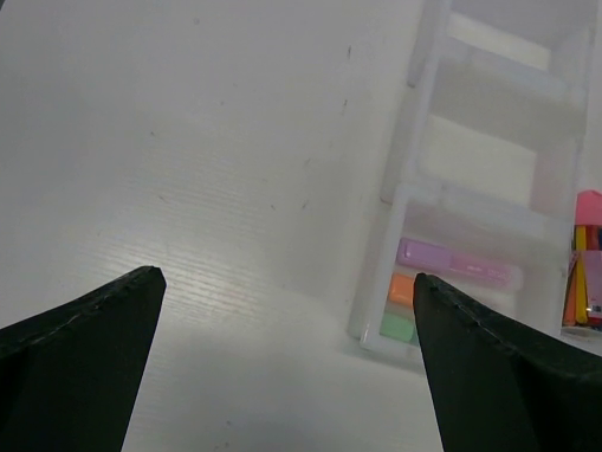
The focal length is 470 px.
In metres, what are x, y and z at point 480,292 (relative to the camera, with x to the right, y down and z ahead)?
(0.157, 0.058, 0.402)

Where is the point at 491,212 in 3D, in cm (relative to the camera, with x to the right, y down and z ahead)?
(14.0, -1.0, 34.1)

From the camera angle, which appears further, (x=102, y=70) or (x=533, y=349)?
(x=102, y=70)

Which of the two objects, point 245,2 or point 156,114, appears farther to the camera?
point 245,2

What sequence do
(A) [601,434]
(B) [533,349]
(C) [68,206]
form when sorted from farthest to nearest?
(C) [68,206] > (B) [533,349] > (A) [601,434]

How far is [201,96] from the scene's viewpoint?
40.3 cm

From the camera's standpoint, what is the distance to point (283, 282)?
0.380 metres

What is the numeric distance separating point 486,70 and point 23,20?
386mm

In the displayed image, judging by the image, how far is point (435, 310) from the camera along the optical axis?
12.3 cm

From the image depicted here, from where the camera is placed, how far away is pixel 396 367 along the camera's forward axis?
1.250 ft

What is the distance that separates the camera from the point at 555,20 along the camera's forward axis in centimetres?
44.6

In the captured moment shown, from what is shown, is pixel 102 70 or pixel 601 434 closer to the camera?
pixel 601 434

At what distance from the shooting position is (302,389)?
0.364m

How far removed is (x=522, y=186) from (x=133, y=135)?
357mm

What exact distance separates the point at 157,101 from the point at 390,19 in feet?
0.780

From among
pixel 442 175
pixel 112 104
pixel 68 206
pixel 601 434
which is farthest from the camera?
pixel 442 175

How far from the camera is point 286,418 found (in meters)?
0.358

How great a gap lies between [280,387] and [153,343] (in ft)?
0.341

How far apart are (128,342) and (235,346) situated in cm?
24.8

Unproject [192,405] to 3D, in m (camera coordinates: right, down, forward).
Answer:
(-0.082, 0.135, 0.348)

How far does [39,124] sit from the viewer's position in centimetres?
37.4

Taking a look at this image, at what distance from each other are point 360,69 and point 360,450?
0.332 meters

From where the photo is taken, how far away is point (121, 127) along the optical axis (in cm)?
38.5
